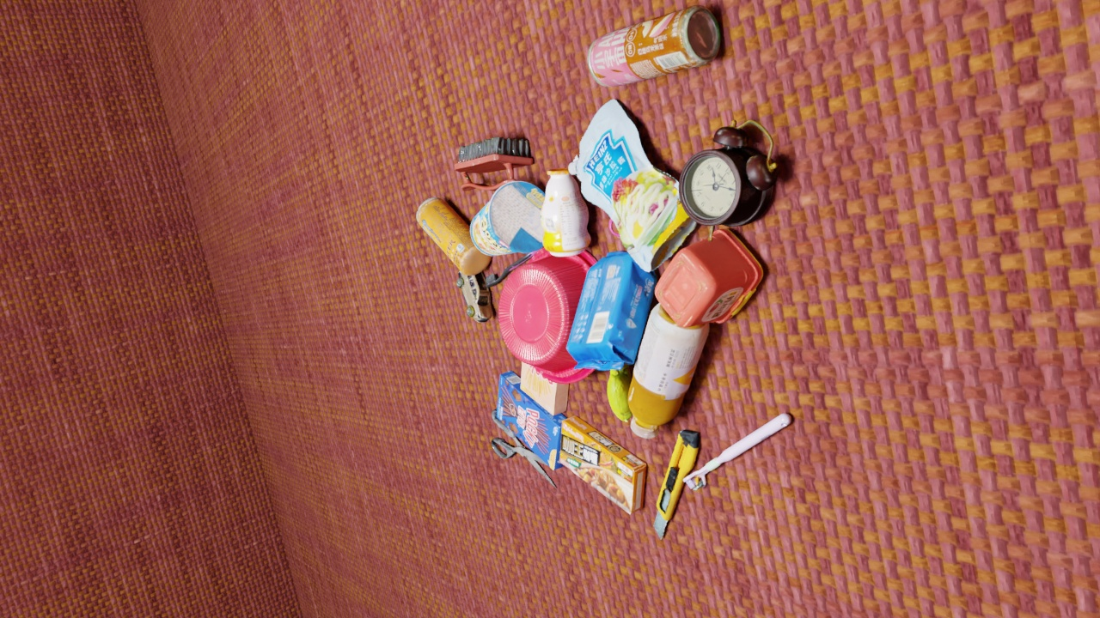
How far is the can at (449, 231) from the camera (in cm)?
124.7
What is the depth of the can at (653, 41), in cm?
82.4
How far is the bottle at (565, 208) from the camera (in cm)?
100.2
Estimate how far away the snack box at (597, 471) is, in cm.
110.5
